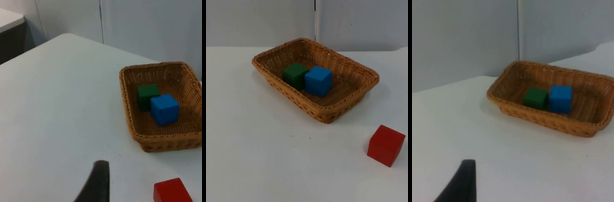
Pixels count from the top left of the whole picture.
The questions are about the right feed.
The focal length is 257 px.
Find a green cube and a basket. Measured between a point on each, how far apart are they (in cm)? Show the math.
Green cube: pixel (536, 97), depth ≈ 62.8 cm
Basket: pixel (582, 126), depth ≈ 54.4 cm
Difference across the image ≈ 10.1 cm
Depth difference = 62.8 − 54.4 = 8.4 cm
Distance = √(difference across the image² + depth difference²) = √(10.1² + 8.4²) = 13.1 cm
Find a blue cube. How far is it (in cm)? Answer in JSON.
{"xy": [560, 99], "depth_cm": 61.8}
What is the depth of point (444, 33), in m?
0.701
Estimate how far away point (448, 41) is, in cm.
71.8
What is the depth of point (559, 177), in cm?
53.0
